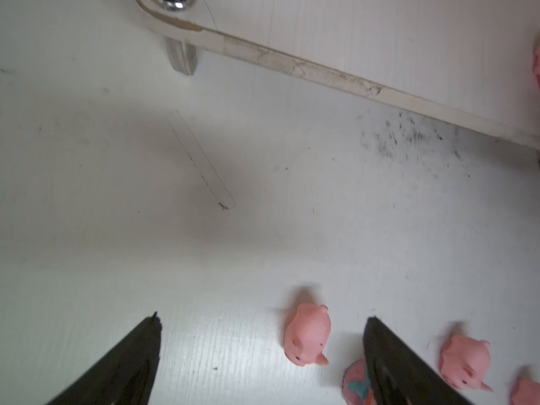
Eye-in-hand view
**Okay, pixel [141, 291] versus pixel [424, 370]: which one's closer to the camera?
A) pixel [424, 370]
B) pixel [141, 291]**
A

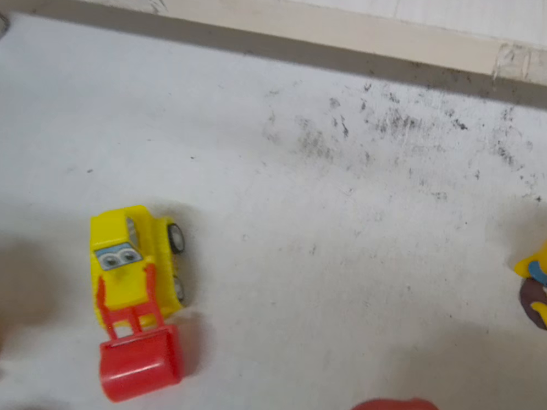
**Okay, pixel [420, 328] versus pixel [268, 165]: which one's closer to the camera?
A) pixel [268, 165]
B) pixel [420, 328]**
B

